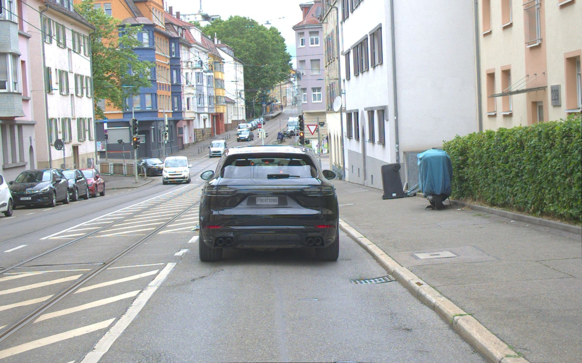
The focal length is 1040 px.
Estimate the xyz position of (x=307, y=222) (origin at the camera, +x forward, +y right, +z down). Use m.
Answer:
(13.66, 0.24, 0.59)

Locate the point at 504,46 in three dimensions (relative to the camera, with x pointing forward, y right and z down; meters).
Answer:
(31.98, 6.65, -4.04)

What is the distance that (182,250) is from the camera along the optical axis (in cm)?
1714

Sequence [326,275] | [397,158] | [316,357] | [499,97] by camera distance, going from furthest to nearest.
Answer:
1. [397,158]
2. [499,97]
3. [326,275]
4. [316,357]

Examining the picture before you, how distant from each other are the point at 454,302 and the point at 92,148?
61.3 meters

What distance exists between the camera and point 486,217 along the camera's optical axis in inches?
814

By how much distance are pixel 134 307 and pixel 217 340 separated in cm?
233

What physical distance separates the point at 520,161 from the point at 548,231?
287 cm

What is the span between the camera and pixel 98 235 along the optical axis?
22.3m

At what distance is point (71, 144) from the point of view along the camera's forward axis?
5520 centimetres

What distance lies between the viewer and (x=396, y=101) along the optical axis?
3530 cm

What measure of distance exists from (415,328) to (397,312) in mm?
896

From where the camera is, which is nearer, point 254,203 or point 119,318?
point 119,318

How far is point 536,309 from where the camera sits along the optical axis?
9.04 metres

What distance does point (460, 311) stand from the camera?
9.33 m

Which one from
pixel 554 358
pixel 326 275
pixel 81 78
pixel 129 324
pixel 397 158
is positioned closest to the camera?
pixel 554 358

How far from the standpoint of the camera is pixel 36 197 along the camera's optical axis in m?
38.9

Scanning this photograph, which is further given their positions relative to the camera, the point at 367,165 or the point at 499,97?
the point at 367,165

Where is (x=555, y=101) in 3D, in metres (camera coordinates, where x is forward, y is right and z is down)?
(26.68, 6.84, -1.95)

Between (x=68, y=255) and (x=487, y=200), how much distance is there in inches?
386

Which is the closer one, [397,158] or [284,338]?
[284,338]

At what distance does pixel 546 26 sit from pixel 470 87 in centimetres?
757

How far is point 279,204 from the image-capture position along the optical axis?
539 inches
